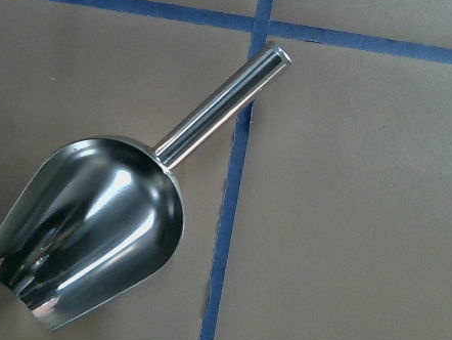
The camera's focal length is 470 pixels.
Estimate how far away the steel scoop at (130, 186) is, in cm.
30.5
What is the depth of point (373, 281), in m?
0.34
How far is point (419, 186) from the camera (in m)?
0.33
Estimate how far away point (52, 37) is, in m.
0.32
